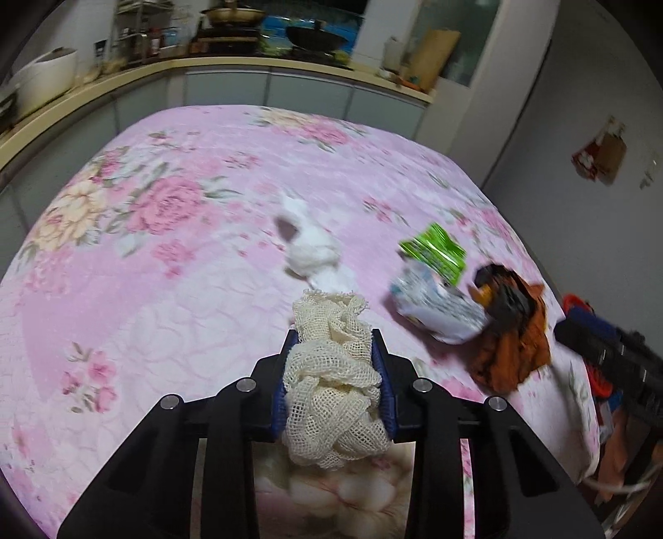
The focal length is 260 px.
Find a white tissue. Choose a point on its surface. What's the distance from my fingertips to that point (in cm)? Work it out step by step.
Where the fingertips would meet: at (330, 342), depth ≈ 13.1 cm
White tissue: at (314, 251), depth ≈ 16.6 cm
Forward = object depth - fingertip depth = 16.6 - 13.1 = 3.5 cm
Right of the fingertips ≈ -1.1 cm
Down from the fingertips ≈ -5.0 cm
Total distance = sqrt(forward^2 + right^2 + down^2) = sqrt(3.5^2 + (-1.1)^2 + (-5.0)^2) = 6.2 cm
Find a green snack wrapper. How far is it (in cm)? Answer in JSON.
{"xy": [434, 248], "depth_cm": 19.9}
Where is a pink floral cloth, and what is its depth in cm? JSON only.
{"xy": [148, 285], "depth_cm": 13.8}
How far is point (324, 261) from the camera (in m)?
0.170
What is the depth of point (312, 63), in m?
0.778
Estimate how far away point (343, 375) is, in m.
0.083
